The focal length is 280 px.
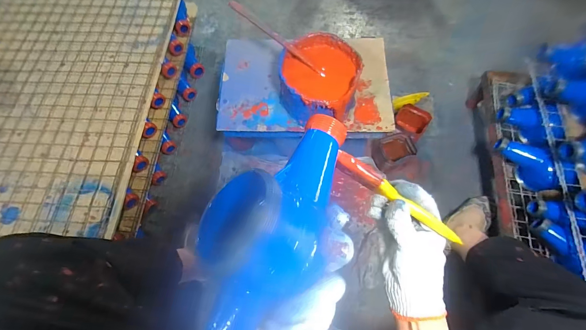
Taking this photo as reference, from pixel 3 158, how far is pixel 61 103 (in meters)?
0.17

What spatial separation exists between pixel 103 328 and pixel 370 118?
22.19 inches

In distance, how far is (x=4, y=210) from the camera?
1.908ft

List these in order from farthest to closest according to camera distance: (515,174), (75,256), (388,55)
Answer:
(388,55) → (515,174) → (75,256)

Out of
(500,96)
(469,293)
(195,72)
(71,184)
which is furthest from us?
(195,72)

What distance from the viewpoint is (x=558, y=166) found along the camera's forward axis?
0.58 m

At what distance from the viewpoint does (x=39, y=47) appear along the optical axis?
2.434ft

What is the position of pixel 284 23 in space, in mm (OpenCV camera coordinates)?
(-30, -522, 1032)

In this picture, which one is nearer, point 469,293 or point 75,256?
point 75,256

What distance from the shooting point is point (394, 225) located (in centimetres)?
31.4

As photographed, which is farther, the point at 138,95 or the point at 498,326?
the point at 138,95

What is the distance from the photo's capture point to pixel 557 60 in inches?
25.13

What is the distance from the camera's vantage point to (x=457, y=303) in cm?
43.8

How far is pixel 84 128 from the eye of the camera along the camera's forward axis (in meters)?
0.65

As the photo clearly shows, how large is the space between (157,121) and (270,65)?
1.154ft

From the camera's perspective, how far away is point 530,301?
36.6 centimetres

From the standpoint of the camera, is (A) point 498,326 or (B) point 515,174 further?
(B) point 515,174

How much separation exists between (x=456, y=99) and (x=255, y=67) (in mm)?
651

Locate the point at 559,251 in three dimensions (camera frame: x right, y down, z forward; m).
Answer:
(0.537, 0.173, 0.563)

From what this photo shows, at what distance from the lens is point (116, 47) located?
29.15 inches

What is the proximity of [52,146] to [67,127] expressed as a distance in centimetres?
5.2

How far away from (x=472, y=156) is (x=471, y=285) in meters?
0.50

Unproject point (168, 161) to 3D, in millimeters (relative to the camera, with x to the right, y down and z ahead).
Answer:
(-376, -11, 844)
